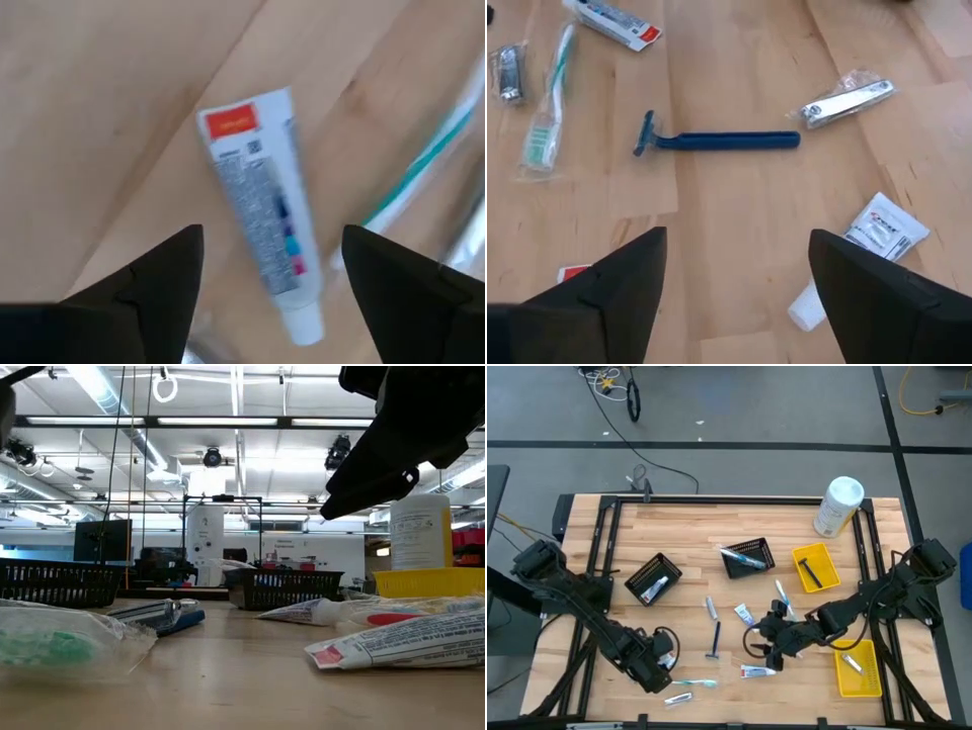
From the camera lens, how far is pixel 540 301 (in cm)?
5.9

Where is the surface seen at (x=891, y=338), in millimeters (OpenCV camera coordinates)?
(32, 31, 65)

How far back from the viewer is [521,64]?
27.9cm

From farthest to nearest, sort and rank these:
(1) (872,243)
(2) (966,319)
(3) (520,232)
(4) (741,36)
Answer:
(4) (741,36)
(3) (520,232)
(1) (872,243)
(2) (966,319)

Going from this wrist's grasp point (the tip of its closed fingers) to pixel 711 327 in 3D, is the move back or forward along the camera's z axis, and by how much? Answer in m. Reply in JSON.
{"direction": "forward", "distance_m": 0.070}

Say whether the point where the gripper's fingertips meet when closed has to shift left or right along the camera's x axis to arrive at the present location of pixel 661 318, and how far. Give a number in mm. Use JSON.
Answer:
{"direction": "left", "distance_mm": 43}

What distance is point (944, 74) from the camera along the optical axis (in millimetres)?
268

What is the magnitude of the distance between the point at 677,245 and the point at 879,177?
14.1cm

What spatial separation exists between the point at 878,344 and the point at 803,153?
0.17 m

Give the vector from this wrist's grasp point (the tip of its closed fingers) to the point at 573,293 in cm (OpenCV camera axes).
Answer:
(-3.5, 0.3, -4.8)

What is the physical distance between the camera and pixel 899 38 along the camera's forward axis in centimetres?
29.1

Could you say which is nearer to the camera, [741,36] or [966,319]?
[966,319]

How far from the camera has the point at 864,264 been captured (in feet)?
0.25

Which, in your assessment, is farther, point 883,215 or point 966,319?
point 883,215

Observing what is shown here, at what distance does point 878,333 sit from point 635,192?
0.593 ft

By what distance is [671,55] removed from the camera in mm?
287

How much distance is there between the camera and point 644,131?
23.5 cm

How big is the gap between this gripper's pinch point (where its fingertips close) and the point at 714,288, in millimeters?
92

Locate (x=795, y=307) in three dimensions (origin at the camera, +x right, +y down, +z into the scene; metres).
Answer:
(0.034, 0.064, 0.168)

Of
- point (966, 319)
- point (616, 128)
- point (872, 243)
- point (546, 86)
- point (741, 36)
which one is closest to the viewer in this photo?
point (966, 319)

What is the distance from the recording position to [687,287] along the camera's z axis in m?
0.19

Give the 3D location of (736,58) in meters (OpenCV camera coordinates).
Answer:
(0.006, -0.106, 0.282)

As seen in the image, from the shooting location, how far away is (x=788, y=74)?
0.27m

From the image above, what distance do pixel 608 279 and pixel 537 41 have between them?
12.60 inches

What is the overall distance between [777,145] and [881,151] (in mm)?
73

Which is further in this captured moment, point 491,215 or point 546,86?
point 546,86

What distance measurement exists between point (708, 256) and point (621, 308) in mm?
132
